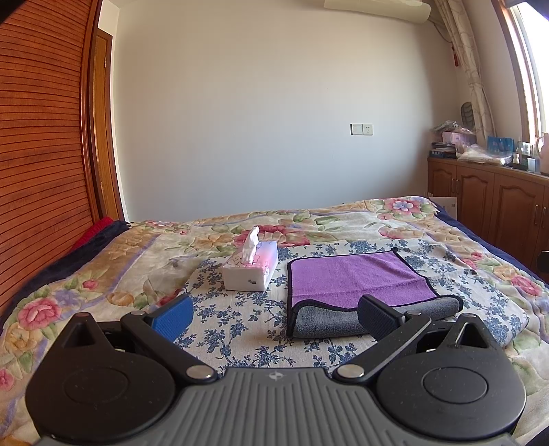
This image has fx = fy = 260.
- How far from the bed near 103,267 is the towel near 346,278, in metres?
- Around 0.677 m.
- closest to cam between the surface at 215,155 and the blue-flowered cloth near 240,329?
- The closer one is the blue-flowered cloth near 240,329.
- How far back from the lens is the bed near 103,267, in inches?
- Looks like 25.0 in.
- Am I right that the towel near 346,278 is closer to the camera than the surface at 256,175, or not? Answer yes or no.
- Yes.
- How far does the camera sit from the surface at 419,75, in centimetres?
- I'd estimate 152.7 cm.
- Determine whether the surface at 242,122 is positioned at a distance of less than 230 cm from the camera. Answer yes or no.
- Yes.
